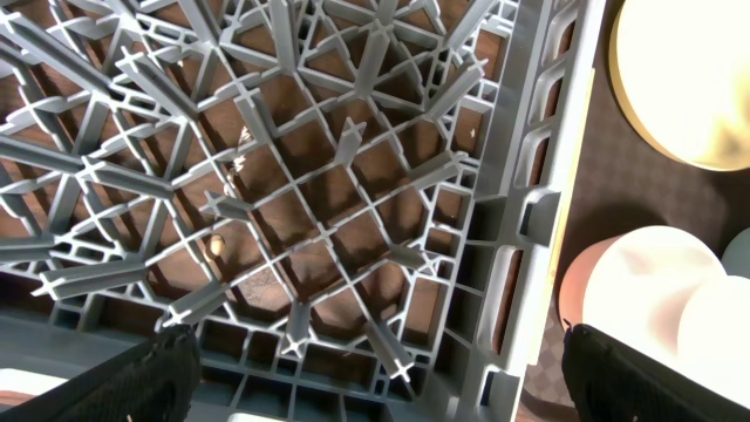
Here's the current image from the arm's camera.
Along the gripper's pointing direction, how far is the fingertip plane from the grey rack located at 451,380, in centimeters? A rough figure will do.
10
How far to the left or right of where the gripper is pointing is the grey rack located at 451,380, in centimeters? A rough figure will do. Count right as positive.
5
